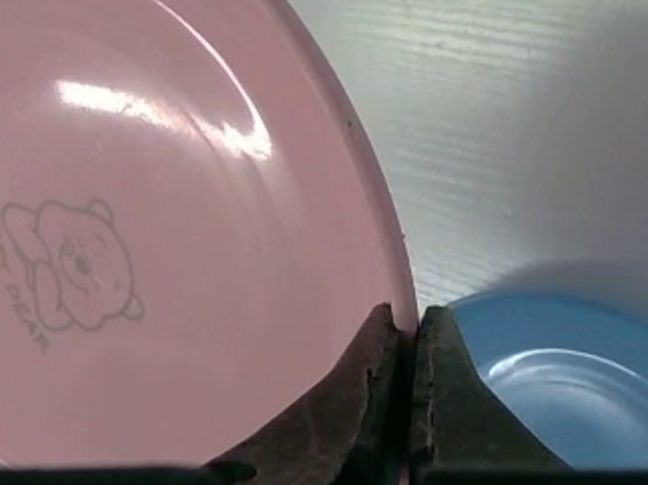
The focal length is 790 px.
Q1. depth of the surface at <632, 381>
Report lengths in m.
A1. Approx. 0.303 meters.

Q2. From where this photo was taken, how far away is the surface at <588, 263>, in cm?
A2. Approx. 31.2 centimeters.

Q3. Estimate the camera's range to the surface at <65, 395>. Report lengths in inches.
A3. Approx. 8.3 inches.

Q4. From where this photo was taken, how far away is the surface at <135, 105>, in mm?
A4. Approx. 171 millimeters.

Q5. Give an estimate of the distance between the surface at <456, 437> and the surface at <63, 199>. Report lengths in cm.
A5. Approx. 13.2 centimeters.

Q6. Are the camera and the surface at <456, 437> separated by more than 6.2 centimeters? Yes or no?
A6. Yes.

